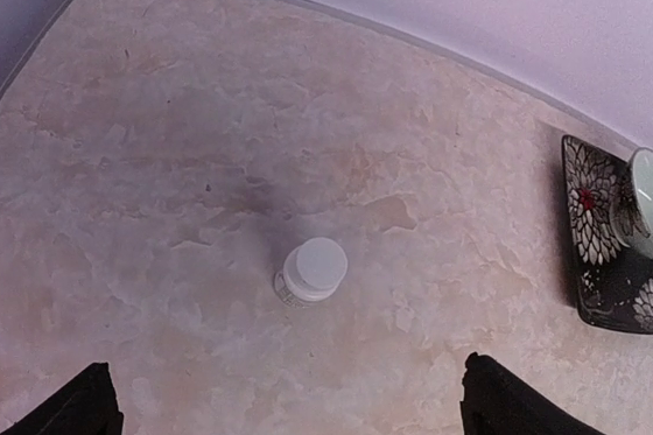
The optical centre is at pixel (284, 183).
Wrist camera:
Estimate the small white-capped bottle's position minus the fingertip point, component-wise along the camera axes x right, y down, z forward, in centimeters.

(1.3, -0.6, 11.8)

